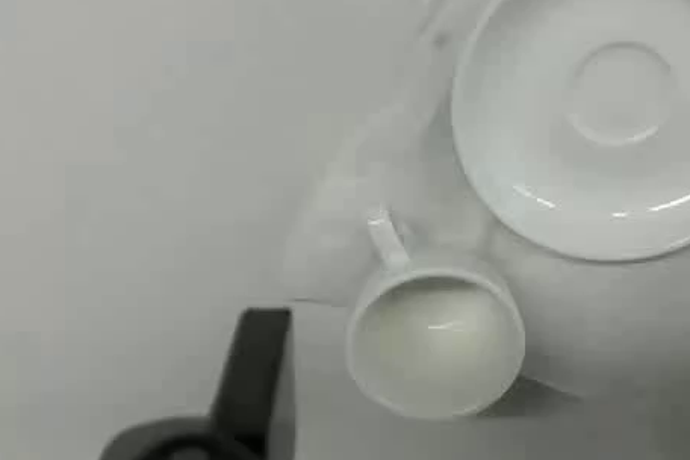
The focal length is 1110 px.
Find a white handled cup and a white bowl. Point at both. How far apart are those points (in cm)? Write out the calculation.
White handled cup: at (436, 336), depth ≈ 42.5 cm
White bowl: at (625, 79), depth ≈ 39.1 cm
Gap in the image plane ≈ 11.5 cm
Depth gap = 42.5 - 39.1 = 3.4 cm
Distance = √(gap in the image plane² + depth gap²) = √(11.5² + 3.4²) = 12.0 cm
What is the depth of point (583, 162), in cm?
40.0
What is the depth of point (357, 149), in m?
0.405
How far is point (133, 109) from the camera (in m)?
0.400
